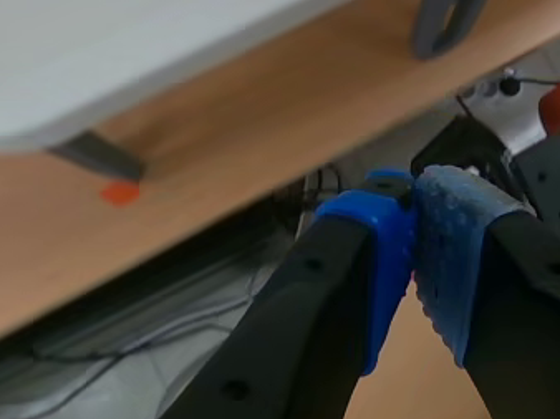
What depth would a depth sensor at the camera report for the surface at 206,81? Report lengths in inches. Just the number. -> 18.8
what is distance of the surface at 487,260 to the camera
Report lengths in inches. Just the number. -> 4.0
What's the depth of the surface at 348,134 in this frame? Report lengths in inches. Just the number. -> 18.4
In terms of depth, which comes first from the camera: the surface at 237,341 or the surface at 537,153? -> surface at 237,341
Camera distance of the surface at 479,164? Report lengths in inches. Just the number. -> 17.4
